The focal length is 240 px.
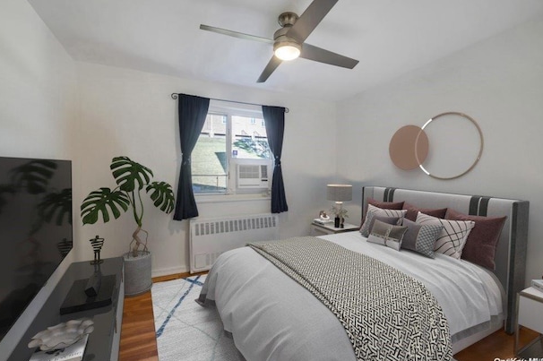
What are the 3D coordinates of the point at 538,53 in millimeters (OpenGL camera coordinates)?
(2189, 1044, -2001)

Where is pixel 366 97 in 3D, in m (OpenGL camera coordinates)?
(1.40, 1.24, -3.59)

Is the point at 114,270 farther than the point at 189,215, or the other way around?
the point at 189,215

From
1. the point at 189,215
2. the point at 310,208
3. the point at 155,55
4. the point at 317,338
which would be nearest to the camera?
the point at 317,338

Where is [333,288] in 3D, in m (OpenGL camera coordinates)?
(0.37, -0.64, -1.45)

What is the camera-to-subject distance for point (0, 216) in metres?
1.02

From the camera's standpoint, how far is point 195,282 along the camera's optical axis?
2.86 meters

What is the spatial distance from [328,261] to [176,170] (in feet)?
7.19

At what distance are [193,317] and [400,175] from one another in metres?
2.84

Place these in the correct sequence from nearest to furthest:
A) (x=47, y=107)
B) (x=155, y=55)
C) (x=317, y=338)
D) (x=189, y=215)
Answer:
1. (x=317, y=338)
2. (x=47, y=107)
3. (x=155, y=55)
4. (x=189, y=215)

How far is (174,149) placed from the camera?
306 centimetres

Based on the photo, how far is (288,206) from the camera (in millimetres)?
3817

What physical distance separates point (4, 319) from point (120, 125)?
2263mm

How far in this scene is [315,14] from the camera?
1436 mm

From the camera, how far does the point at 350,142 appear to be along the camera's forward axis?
3881mm

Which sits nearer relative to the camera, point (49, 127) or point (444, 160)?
point (49, 127)

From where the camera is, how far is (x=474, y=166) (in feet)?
7.90

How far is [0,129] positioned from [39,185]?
36cm

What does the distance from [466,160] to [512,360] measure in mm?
1656

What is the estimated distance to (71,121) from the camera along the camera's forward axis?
2418 millimetres

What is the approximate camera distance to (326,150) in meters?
4.14

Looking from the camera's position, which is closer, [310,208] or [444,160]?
[444,160]

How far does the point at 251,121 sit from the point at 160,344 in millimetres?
2849
